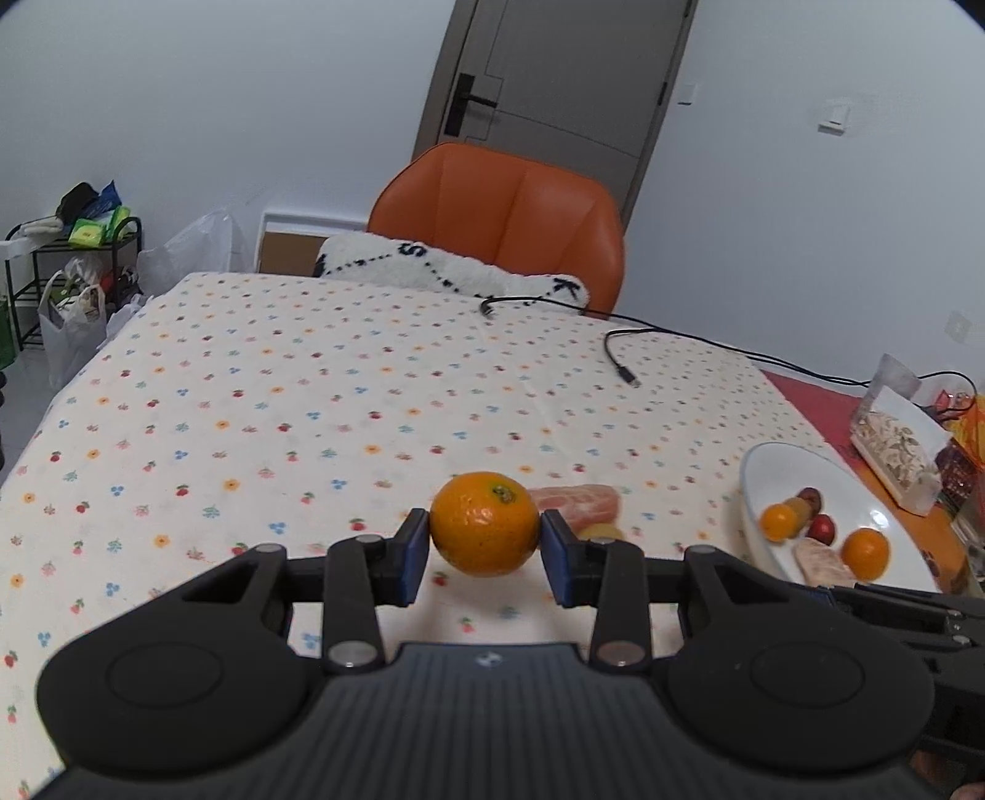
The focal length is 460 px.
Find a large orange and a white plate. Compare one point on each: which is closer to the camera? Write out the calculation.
Large orange: pixel (484, 517), depth ≈ 13.6 cm
White plate: pixel (777, 471), depth ≈ 28.9 cm
Compare the depths: 13.6 < 28.9
Closer: large orange
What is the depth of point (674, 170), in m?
1.41
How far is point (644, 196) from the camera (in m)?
1.58
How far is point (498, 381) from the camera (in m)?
0.34
